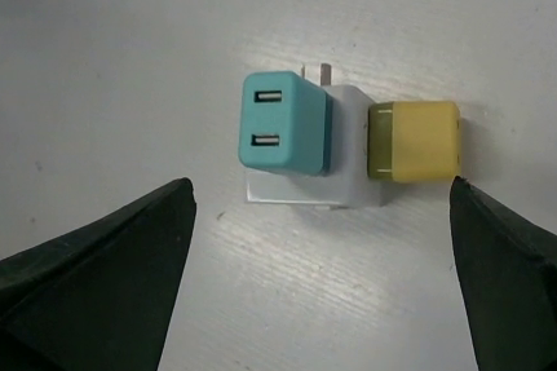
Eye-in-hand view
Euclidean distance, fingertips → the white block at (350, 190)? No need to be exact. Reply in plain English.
Distance from the fingertips to the white block at (350, 190): 9 centimeters.

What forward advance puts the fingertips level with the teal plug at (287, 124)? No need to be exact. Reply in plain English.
The forward offset of the teal plug at (287, 124) from the gripper's fingertips along the gripper's axis is 5 centimeters.

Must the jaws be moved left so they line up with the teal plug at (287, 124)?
yep

